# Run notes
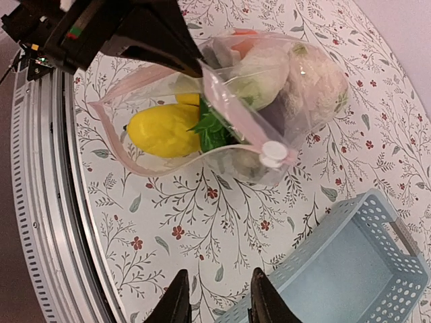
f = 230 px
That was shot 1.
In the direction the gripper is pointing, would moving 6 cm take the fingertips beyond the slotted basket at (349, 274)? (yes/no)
no
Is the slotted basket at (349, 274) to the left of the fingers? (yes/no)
no
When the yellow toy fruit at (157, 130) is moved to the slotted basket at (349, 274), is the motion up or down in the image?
down
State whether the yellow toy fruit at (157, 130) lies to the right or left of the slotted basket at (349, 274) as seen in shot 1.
left
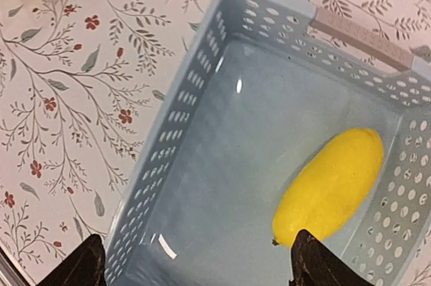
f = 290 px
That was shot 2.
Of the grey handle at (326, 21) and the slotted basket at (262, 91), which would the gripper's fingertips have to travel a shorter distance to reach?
the grey handle
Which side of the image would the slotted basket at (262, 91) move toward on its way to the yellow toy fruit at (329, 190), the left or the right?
right
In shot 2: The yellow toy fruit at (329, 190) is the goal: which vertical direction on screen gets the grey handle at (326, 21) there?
down
